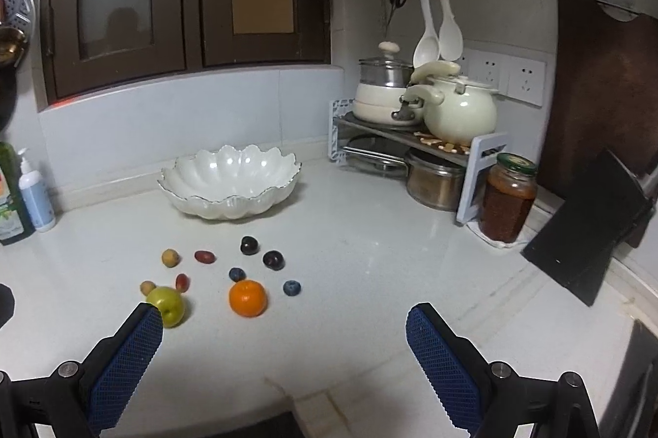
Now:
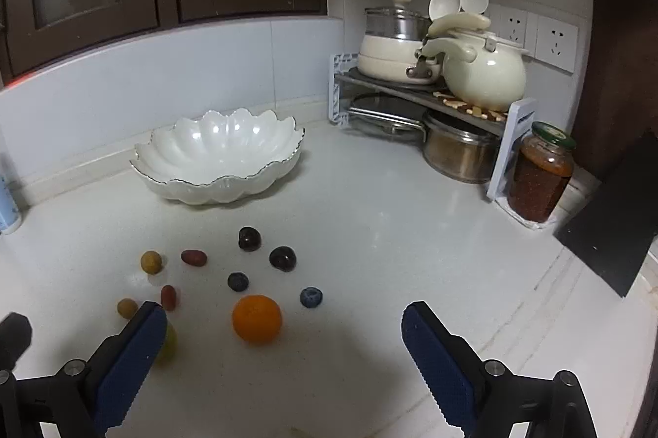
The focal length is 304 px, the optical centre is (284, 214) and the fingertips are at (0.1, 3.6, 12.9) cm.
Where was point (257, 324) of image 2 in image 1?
[247, 302]
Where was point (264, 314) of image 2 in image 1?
[253, 295]
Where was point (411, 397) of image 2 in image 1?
[365, 364]
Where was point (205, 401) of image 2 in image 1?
[201, 354]
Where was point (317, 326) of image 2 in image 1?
[294, 308]
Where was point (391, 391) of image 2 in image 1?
[349, 358]
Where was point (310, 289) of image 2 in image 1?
[291, 281]
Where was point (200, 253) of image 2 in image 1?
[210, 253]
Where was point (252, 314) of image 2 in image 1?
[244, 294]
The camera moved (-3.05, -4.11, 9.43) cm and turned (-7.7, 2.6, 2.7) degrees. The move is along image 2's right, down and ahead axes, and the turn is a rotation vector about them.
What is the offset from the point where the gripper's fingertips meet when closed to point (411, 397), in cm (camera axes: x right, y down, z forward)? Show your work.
Same point in image 1: (365, 364)
Lens distortion: too large to triangulate
Depth by eye ≈ 20.4 cm
Right of the camera ≈ 10.6 cm
Down from the camera ≈ 15.3 cm
From the fingertips = (right, down, depth) − fingertips = (10.6, 15.3, 20.4) − (0.1, 3.6, 12.9) = (10.5, 11.7, 7.5) cm
Would the fingertips close on that exact spot? no
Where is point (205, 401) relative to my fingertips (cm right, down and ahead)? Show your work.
Same point in image 1: (201, 354)
Lens distortion: too large to triangulate
Depth by eye ≈ 21.2 cm
Right of the camera ≈ -6.6 cm
Down from the camera ≈ 15.6 cm
From the fingertips = (right, down, depth) − fingertips = (-6.6, 15.6, 21.2) − (0.1, 3.6, 12.9) = (-6.7, 12.0, 8.3) cm
Would the fingertips close on that exact spot? no
